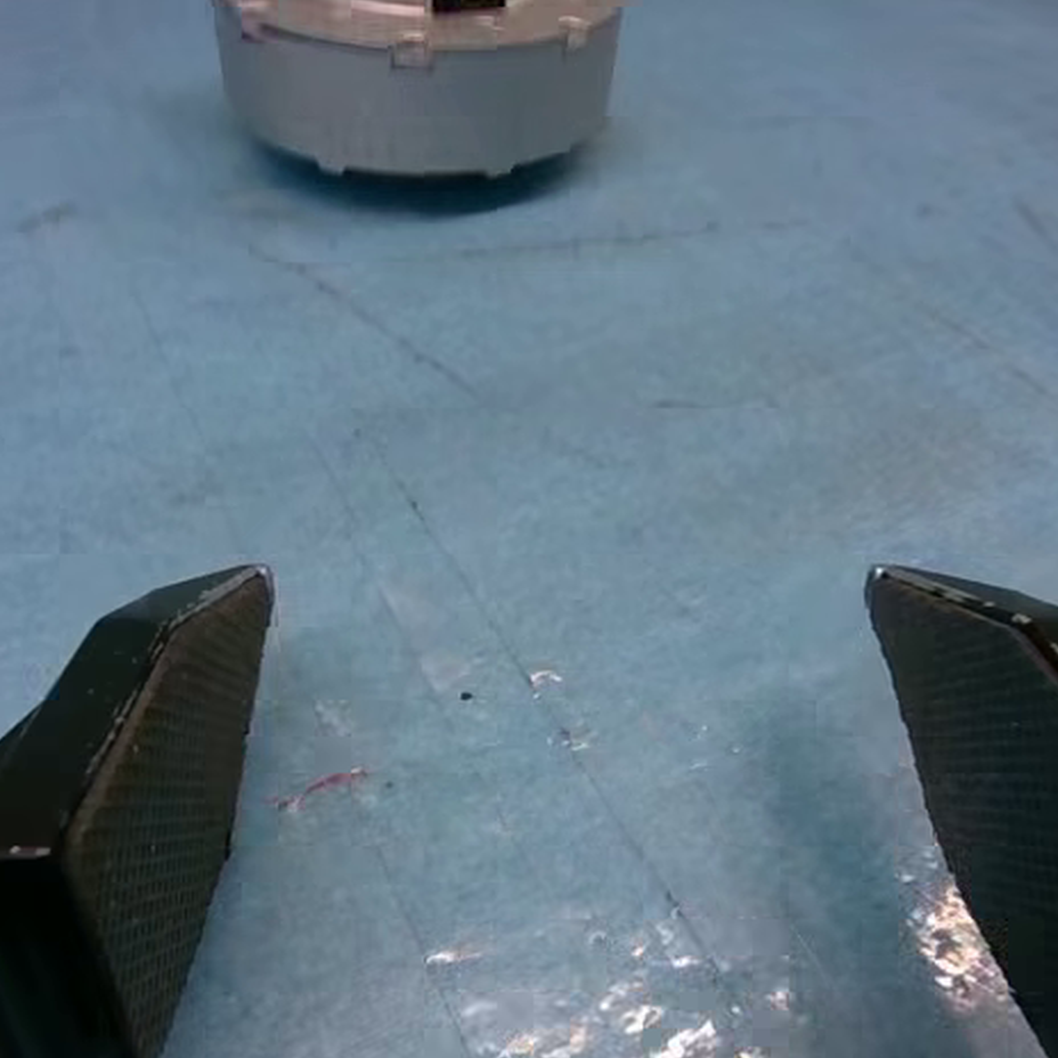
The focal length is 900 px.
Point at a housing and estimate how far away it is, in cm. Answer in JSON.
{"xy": [418, 87], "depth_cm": 17.5}
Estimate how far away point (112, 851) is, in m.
0.064
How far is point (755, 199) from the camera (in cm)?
21.3
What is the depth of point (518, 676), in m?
0.119
